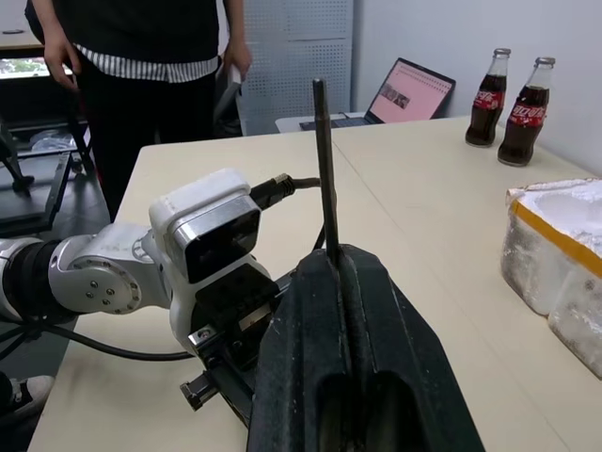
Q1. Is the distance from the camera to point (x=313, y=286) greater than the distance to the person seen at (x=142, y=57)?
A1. Nope.

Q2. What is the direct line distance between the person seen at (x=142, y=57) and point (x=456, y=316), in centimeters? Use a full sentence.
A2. The distance from the person seen at (x=142, y=57) to point (x=456, y=316) is 86.9 centimetres.

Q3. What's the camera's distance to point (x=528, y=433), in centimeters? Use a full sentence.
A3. From the viewpoint of this photo, point (x=528, y=433) is 27.9 centimetres away.

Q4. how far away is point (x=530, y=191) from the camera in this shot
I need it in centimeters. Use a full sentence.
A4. The camera is separated from point (x=530, y=191) by 37.6 centimetres.

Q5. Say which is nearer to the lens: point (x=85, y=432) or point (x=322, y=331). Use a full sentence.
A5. Between point (x=85, y=432) and point (x=322, y=331), the one more in the foreground is point (x=322, y=331).

